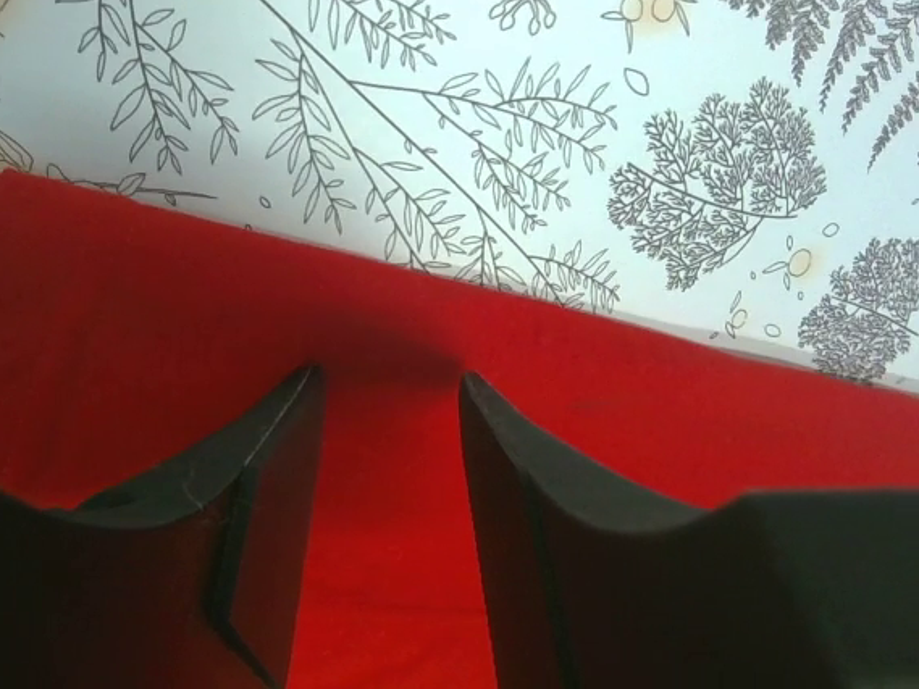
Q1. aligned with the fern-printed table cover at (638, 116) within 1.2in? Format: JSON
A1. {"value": false}

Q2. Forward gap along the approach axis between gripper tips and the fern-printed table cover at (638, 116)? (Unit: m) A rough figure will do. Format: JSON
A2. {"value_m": 0.06}

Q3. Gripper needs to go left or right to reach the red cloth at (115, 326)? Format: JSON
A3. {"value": "left"}

